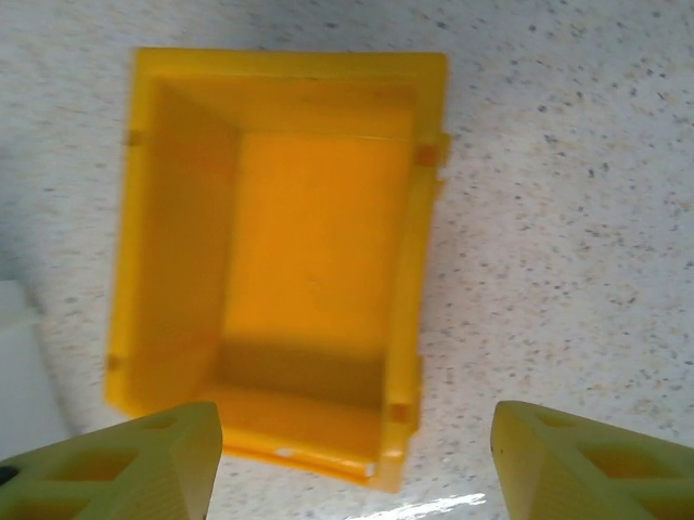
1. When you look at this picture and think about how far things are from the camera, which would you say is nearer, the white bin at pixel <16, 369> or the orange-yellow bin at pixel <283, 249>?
Going with the orange-yellow bin.
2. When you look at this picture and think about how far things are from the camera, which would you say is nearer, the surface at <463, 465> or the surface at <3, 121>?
Going with the surface at <463, 465>.
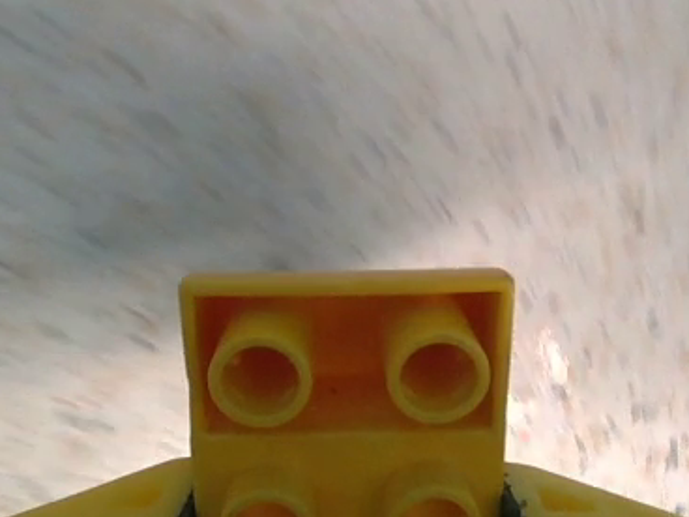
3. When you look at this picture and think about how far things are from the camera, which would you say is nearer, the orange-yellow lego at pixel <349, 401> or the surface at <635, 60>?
Going with the orange-yellow lego at pixel <349, 401>.
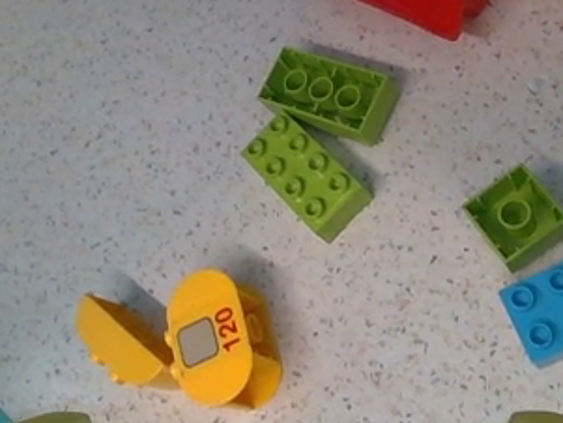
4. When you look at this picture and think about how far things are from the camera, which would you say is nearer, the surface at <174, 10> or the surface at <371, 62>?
Going with the surface at <371, 62>.
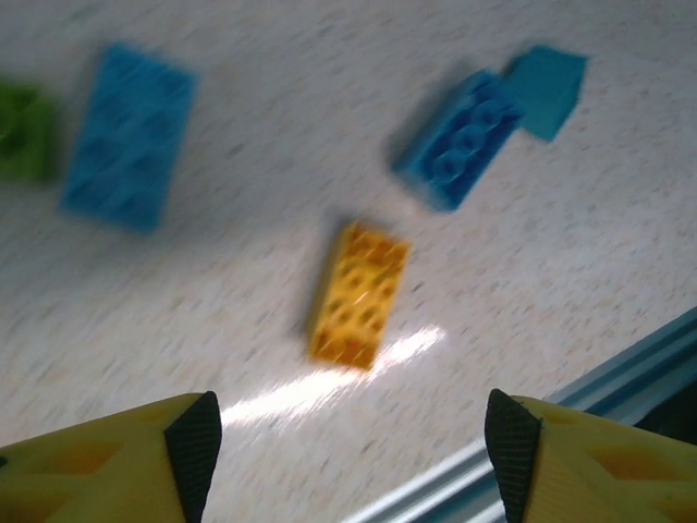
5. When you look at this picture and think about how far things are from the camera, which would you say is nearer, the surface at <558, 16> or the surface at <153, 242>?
Going with the surface at <153, 242>.
